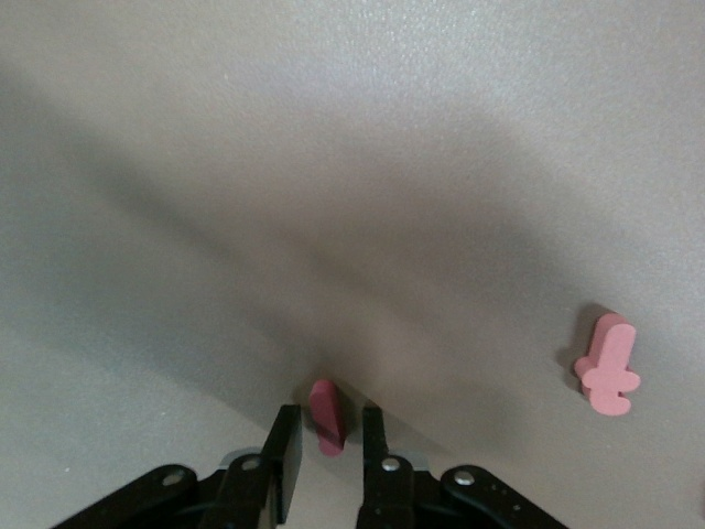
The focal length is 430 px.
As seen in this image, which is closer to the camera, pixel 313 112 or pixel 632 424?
pixel 313 112

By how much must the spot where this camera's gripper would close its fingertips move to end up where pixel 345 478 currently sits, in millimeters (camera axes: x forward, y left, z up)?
(4, -6, -21)

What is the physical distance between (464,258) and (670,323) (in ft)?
0.223

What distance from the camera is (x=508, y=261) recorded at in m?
0.130

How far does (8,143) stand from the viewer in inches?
5.25

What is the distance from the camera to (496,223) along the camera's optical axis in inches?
4.98

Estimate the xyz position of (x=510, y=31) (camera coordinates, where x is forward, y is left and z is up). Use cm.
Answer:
(10.9, -4.0, 6.1)

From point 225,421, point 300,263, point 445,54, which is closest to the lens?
point 445,54

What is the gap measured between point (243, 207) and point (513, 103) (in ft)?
0.274

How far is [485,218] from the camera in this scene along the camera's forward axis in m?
0.126

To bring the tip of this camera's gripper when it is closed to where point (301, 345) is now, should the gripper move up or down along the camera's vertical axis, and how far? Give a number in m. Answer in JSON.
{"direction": "up", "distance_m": 0.036}

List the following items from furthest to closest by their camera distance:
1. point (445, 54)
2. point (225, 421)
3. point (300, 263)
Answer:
point (225, 421)
point (300, 263)
point (445, 54)

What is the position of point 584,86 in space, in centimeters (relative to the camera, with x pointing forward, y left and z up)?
(11.1, -6.0, 4.8)

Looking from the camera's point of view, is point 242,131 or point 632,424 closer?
point 242,131

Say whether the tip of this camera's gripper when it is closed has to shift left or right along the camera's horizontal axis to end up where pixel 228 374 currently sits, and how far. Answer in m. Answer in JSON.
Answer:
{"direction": "left", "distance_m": 0.036}

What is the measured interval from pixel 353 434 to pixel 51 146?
0.141 metres

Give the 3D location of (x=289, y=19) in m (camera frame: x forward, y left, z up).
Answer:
(0.113, 0.018, 0.067)

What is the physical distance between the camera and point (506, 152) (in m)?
0.119

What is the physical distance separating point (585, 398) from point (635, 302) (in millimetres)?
37

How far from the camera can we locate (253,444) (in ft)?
0.547

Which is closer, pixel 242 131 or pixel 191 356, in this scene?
pixel 242 131

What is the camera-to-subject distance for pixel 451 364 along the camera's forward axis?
0.476 feet

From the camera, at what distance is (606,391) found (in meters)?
0.135

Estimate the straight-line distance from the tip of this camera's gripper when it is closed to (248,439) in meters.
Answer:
0.032

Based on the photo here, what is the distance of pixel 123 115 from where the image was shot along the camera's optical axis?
0.127 metres
